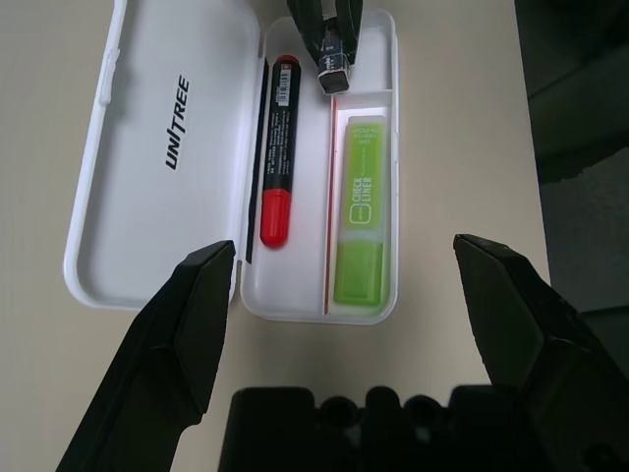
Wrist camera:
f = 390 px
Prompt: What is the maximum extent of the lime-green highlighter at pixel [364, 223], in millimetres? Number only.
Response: 115

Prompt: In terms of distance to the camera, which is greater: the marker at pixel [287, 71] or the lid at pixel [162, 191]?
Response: marker

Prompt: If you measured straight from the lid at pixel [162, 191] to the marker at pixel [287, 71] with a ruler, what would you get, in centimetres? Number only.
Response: 11.4

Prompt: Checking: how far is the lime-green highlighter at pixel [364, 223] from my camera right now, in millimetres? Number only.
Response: 223

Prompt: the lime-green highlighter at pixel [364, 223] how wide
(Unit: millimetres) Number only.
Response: 27

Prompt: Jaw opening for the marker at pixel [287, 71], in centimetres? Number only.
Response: 1.7

